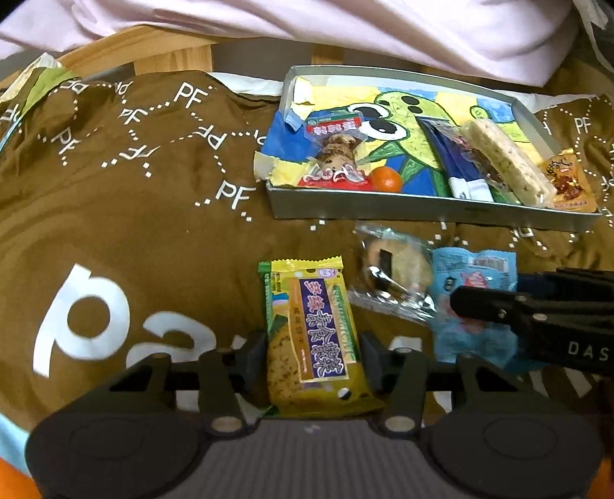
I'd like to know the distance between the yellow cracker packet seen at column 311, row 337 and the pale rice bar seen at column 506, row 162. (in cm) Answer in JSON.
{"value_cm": 27.1}
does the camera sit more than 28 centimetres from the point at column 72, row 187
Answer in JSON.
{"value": false}
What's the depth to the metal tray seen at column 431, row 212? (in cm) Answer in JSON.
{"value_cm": 22.0}
